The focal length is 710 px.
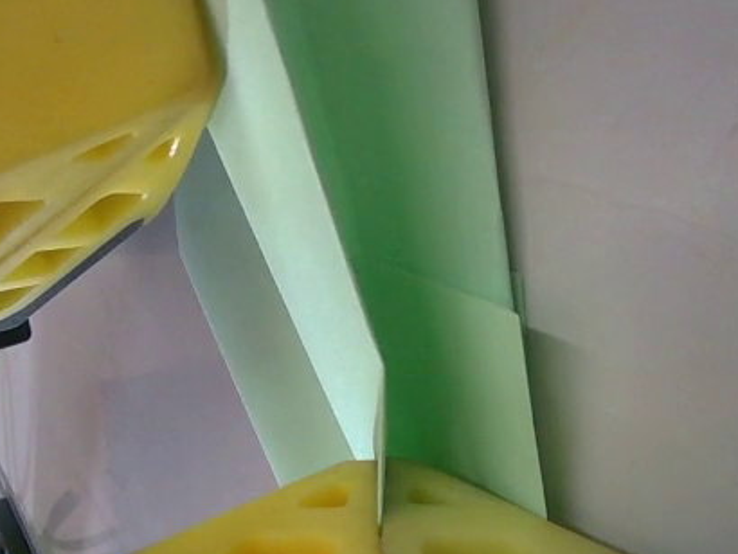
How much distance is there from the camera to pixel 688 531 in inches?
2.61

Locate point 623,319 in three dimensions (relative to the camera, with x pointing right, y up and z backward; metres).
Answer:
(0.025, -0.004, -0.069)

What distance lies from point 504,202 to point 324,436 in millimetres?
57

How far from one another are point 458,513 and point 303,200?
4.0 centimetres

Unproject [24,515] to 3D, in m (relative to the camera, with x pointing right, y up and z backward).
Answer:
(-0.189, -0.131, -0.392)

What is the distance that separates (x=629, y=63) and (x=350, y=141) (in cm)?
3.4

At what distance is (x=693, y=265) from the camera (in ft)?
0.20

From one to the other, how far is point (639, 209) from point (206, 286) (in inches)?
4.02

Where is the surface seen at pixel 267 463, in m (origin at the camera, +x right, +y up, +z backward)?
(-0.019, -0.035, -0.137)

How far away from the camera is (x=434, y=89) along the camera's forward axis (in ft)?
0.26

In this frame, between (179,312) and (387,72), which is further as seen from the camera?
(179,312)

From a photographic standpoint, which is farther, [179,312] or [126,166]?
[179,312]

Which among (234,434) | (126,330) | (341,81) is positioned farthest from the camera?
(126,330)

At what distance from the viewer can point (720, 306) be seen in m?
0.06

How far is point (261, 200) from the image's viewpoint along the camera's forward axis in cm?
9.3

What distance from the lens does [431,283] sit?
0.08m

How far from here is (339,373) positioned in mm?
99

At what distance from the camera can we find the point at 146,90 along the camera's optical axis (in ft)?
0.23

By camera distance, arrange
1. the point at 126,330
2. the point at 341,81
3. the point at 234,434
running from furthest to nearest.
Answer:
the point at 126,330
the point at 234,434
the point at 341,81

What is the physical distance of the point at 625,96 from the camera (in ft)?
0.21

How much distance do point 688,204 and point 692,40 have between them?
0.046 ft
